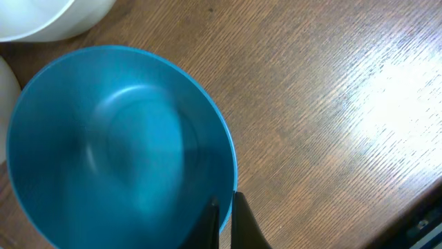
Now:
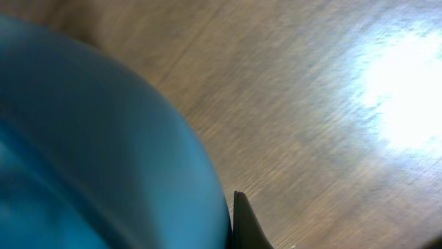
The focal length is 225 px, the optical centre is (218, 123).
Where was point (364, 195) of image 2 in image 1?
[335, 179]
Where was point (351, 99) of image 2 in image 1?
[318, 100]
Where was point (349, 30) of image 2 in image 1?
[311, 48]
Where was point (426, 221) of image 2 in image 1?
[388, 201]
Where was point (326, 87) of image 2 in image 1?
[297, 91]
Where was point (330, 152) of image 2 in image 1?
[305, 143]
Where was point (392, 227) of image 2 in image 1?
[361, 206]
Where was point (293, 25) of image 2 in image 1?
[269, 45]
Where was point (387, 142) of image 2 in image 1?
[350, 133]
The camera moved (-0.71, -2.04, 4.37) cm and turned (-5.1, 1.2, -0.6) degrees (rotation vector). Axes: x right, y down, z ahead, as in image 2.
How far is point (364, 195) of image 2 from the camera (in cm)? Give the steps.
Match in image 1: (335, 179)
Lens distortion: small
Corrected for the turn = (335, 179) rotated by (5.1, -1.2, 0.6) degrees = (327, 159)
Disparity in x = 327 - 364 = -37 px
Pixels from centre = 327 - 218 = 109 px
Depth = (focal length · move right - pixels from centre · move ahead) / disparity = (225 · (-0.71) - 109 · 4.37) / (-37) = (-159.75 - 476.33) / (-37) = -636.08 / (-37) = 17.2 cm
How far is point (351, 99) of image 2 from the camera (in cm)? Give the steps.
Match in image 1: (318, 100)
Lens distortion: small
Corrected for the turn = (318, 100) rotated by (5.1, -1.2, 0.6) degrees = (314, 81)
Disparity in x = 314 - 351 = -37 px
Pixels from centre = 314 - 218 = 96 px
Depth = (focal length · move right - pixels from centre · move ahead) / disparity = (225 · (-0.71) - 96 · 4.37) / (-37) = (-159.75 - 419.52) / (-37) = -579.27 / (-37) = 15.7 cm
